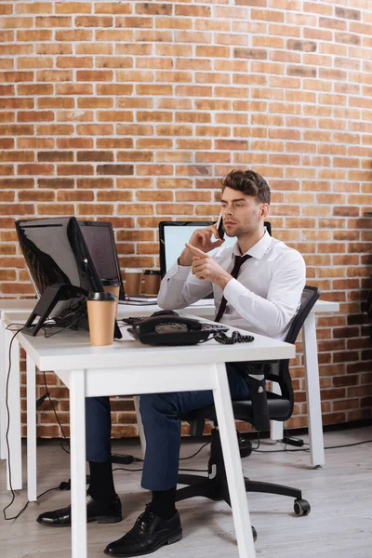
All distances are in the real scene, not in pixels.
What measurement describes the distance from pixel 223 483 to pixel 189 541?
288mm

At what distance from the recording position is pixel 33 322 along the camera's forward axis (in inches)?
93.0

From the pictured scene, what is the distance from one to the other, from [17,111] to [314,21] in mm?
1732

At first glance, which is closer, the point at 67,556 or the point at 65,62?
the point at 67,556

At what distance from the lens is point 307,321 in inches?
129

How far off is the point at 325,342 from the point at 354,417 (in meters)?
0.50

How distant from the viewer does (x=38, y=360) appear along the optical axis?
5.29 feet

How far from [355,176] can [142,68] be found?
4.56 feet

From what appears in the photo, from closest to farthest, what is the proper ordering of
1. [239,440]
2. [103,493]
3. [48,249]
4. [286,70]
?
1. [48,249]
2. [103,493]
3. [239,440]
4. [286,70]

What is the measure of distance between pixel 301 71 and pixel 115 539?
2.68m

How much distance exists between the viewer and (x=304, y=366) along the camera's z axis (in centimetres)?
344

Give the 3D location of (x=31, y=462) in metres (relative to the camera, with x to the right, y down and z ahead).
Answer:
(-0.64, 0.76, 2.73)

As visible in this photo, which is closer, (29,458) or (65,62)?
(29,458)

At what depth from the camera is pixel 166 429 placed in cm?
211

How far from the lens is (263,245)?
2637 millimetres

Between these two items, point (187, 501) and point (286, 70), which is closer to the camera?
point (187, 501)

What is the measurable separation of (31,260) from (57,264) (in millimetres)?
271

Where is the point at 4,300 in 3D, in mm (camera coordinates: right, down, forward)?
(-887, 107, 3227)

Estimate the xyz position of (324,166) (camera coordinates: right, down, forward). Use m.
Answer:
(0.80, -0.65, 3.82)

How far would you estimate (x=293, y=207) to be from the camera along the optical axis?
3.76m

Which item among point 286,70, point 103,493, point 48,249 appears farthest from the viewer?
point 286,70

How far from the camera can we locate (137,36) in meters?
3.52

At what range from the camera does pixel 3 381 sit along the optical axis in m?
3.13
